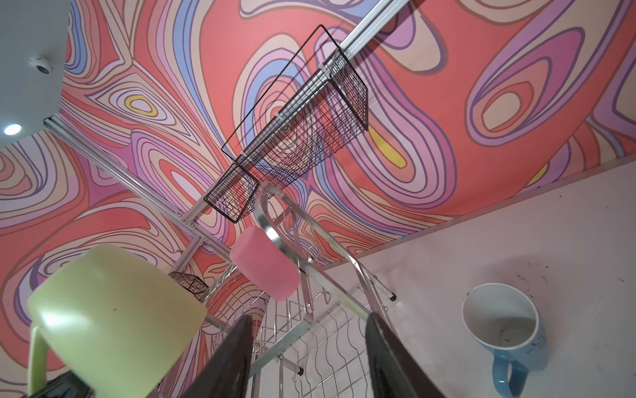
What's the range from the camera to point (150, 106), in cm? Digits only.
62
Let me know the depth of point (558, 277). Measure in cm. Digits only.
35
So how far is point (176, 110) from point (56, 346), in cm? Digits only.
59
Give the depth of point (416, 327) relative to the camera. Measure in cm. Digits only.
45
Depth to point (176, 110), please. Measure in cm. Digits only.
61
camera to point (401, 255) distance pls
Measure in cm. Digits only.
60
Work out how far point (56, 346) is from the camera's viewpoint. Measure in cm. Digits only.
15
